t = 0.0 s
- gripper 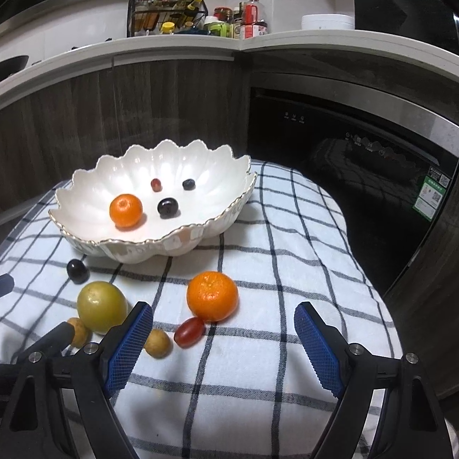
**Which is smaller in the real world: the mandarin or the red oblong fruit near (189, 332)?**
red oblong fruit

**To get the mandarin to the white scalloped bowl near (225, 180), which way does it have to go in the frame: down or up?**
up

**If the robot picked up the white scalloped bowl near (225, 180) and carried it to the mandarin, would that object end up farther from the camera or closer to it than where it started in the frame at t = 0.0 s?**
closer

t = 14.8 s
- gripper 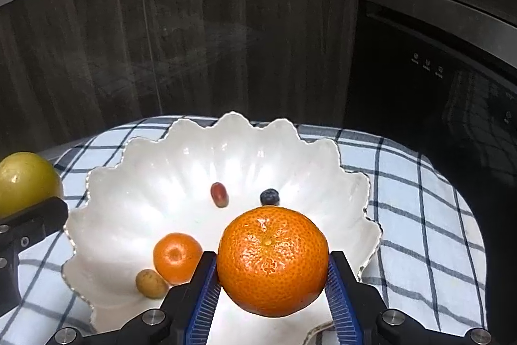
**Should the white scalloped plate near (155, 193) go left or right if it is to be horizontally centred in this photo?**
right

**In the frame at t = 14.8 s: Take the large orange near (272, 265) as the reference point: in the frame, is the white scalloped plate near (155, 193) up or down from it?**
up

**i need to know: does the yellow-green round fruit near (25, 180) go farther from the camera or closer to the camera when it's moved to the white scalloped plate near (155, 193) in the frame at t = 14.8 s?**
farther

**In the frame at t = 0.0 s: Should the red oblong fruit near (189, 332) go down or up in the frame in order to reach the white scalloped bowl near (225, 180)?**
up

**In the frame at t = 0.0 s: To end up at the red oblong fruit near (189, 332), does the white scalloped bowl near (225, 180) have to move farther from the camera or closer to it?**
closer

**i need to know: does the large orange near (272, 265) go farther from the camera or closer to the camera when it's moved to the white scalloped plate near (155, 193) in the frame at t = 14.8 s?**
farther

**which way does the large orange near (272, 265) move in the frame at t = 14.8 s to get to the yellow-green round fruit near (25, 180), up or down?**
up

